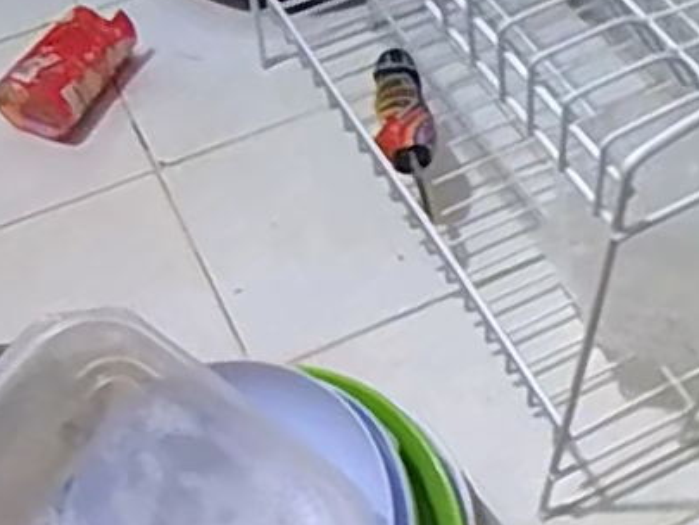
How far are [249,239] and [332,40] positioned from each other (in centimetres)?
19.1

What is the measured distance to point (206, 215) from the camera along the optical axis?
79.3 centimetres

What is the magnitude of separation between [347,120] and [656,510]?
1.102 ft

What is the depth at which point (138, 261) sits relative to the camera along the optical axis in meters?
0.756

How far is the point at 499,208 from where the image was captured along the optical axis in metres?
0.728

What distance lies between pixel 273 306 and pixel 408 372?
10.3 centimetres

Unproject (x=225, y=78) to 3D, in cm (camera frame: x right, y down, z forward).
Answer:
(-9.6, -14.3, 87.2)

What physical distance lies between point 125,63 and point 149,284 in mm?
205

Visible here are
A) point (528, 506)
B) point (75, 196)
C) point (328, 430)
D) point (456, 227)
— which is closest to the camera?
point (328, 430)

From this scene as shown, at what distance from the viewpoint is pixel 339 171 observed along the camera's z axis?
76.9cm

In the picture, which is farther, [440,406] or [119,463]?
[440,406]

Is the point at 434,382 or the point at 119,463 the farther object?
the point at 434,382

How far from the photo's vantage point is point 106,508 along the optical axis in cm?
51.6

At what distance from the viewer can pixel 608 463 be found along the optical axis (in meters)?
0.641

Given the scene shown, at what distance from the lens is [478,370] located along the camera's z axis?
0.678 m

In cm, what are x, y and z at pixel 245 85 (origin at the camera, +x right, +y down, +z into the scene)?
(-8.0, -13.6, 86.6)

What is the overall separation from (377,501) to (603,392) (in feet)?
0.701

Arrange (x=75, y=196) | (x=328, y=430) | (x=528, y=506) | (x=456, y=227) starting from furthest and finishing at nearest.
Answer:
(x=75, y=196)
(x=456, y=227)
(x=528, y=506)
(x=328, y=430)

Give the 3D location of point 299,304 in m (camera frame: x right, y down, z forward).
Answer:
(-0.033, 0.028, 0.732)

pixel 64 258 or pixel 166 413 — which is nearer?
pixel 166 413

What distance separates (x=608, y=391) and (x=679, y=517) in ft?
0.269

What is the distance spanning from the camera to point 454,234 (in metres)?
0.722

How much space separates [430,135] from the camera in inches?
27.77
